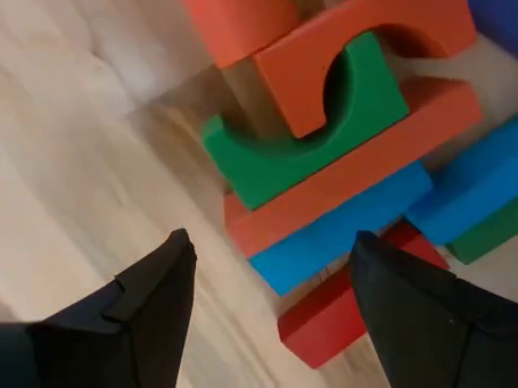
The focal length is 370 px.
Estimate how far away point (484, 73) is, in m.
0.140
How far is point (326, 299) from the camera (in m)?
0.158
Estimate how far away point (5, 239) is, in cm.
14.6
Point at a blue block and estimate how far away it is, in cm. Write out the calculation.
Position in the image: (290, 262)
Edge pixels: (265, 278), (429, 180)
Span in pixels = sqrt((429 - 265)**2 + (278 - 180)**2) = 191 px
True span ~ 7.0 cm
Depth = focal length * true span / span in pixels = 370 * 7.0 / 191 = 13.6 cm
